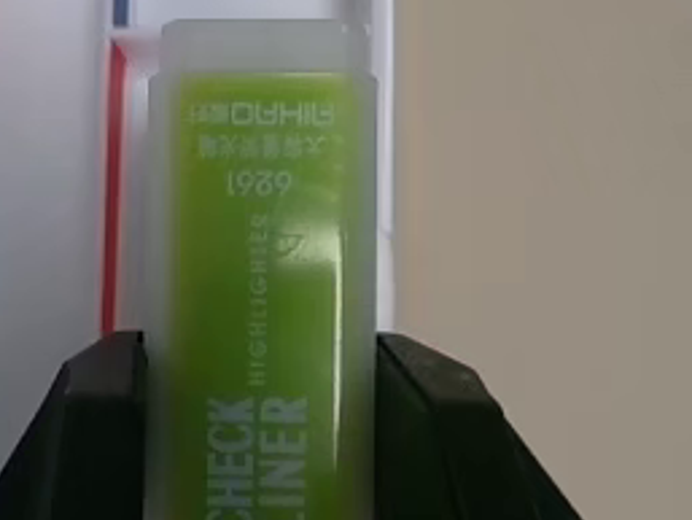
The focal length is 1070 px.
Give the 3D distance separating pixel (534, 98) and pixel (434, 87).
Around 1.5 centimetres.
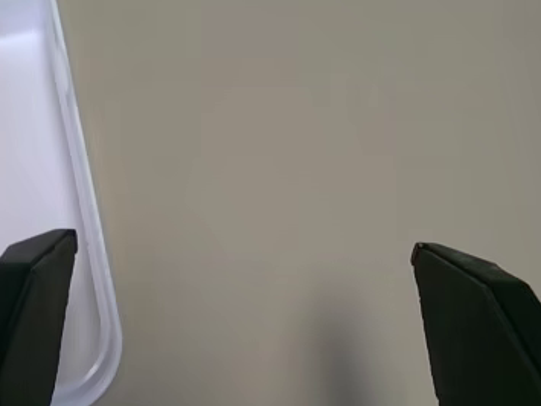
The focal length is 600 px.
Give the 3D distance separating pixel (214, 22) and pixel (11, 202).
Around 9.8 centimetres.
